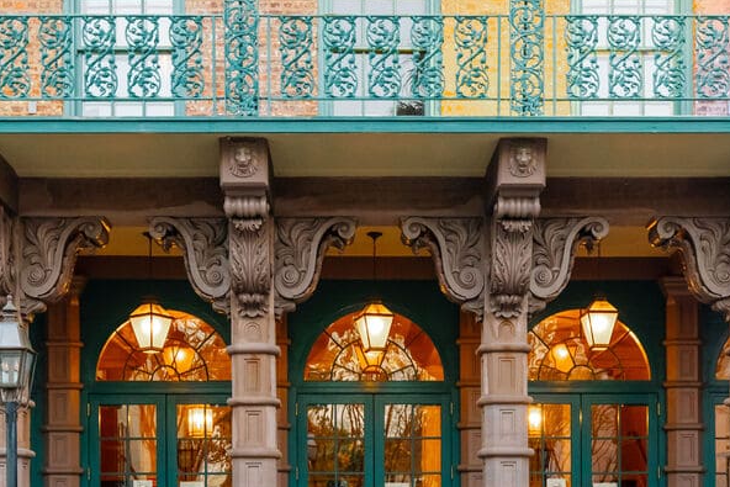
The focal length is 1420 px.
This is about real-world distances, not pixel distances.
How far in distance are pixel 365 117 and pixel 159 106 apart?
2.37m

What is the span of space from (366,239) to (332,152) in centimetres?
270

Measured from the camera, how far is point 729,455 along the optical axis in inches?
531

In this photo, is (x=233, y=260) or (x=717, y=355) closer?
(x=233, y=260)

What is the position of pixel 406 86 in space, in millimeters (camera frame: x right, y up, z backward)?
(388, 1462, -13419)

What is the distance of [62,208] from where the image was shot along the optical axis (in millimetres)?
13701

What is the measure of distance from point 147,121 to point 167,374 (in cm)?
442

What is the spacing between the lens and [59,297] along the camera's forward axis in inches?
553

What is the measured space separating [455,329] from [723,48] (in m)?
4.70

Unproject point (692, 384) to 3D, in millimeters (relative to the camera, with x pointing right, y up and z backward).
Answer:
(3664, -1572, -15815)

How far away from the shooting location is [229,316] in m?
13.8

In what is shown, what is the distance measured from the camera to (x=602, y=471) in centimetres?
1596

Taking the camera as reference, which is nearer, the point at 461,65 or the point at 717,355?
the point at 461,65

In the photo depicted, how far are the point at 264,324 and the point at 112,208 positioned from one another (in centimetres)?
184

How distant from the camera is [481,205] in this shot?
13.7m

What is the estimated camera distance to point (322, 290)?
52.7ft

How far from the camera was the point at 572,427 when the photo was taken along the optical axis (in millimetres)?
16022

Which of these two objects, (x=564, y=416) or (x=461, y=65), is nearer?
(x=461, y=65)

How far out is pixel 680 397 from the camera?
51.9 feet

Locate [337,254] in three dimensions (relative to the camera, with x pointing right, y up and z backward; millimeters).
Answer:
(-309, -126, -15906)

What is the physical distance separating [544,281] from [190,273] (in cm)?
338
